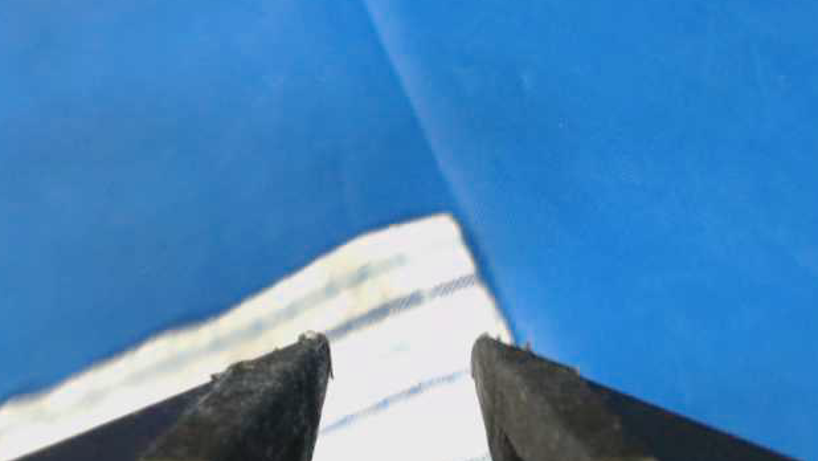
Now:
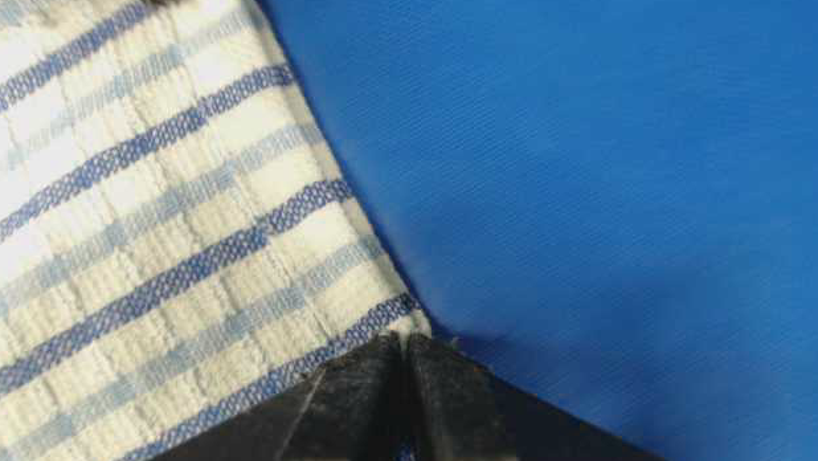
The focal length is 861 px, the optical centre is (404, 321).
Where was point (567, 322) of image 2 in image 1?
out of view
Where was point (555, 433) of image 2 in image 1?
on the gripper
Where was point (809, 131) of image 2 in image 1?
out of view
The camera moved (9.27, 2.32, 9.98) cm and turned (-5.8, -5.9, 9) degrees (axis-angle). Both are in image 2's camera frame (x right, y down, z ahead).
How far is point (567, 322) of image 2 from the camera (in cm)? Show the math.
In image 1: out of view, so can't triangulate
Depth by eye ~ 16.2 cm
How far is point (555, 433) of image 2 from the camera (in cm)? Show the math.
In image 1: it moves with the camera, so can't triangulate
Depth by eye ~ 9.3 cm
